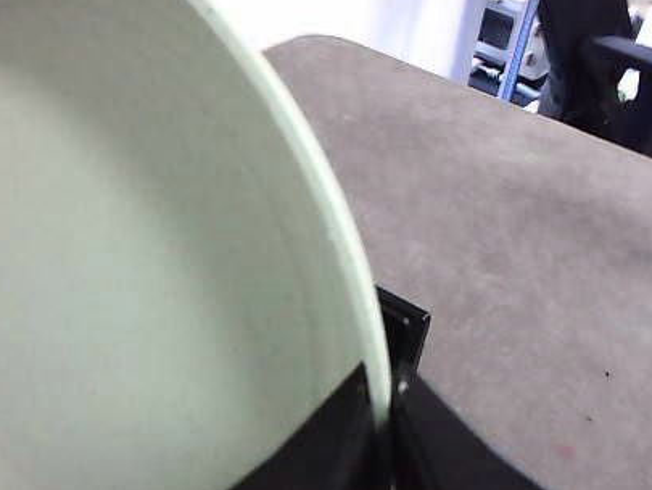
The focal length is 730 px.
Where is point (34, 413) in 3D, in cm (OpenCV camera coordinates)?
(-6.9, 4.0, 18.2)

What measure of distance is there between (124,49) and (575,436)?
1.450 ft

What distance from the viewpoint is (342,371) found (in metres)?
0.14

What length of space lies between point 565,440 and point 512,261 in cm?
19.6

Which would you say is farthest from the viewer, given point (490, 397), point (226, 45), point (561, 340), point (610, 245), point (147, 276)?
point (610, 245)

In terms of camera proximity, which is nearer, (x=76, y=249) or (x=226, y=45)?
(x=226, y=45)

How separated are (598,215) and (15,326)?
2.118ft

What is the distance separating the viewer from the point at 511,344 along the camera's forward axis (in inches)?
22.05

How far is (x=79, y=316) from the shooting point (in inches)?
6.73

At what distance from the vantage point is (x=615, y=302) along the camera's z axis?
613 mm

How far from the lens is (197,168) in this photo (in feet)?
0.48

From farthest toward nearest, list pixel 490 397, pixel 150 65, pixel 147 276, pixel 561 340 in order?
pixel 561 340 → pixel 490 397 → pixel 147 276 → pixel 150 65

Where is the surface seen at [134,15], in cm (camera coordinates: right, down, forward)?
(-3.5, -4.2, 13.7)

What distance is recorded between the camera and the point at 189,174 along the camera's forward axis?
147 mm

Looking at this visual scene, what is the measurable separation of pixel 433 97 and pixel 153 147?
2.531 feet

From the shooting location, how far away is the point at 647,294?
24.66 inches

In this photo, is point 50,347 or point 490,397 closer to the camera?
point 50,347

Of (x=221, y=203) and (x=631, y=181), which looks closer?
(x=221, y=203)

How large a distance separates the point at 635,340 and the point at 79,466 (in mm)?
504

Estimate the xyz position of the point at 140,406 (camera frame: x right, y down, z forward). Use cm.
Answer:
(-4.2, 3.7, 17.0)

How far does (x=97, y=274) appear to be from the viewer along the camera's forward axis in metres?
0.17

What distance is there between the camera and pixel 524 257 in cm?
65.1

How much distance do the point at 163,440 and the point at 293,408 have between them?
1.42 inches
